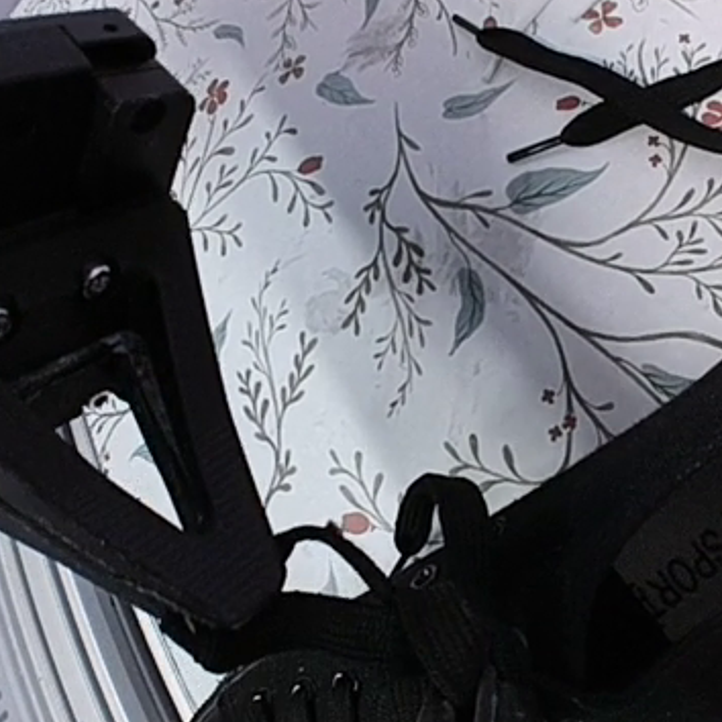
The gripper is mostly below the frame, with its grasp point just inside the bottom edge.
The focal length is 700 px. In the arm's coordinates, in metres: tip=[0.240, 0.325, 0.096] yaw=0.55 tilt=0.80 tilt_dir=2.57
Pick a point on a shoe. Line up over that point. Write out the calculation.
Shoe: at (533, 667)
Spot straight below the gripper: (613, 631)
Error right in the picture ~ 0.003 m
Error up in the picture ~ 0.004 m
Picture right, in the arm's axes = (cos(yaw), sin(yaw)) = (cos(0.55), sin(0.55)) = (0.853, 0.523)
Picture up, in the arm's axes = (-sin(yaw), cos(yaw)) = (-0.523, 0.853)
Move = error right * picture right + error up * picture up = 0.003 * (0.853, 0.523) + 0.004 * (-0.523, 0.853) = (0.000, 0.005) m
Goal = tip + move = (0.240, 0.325) + (0.000, 0.005) = (0.240, 0.330) m
Length of the move = sqrt(0.000**2 + 0.005**2) = 0.005 m
Lined up already (within 0.02 m)? 0.005 < 0.02, so yes
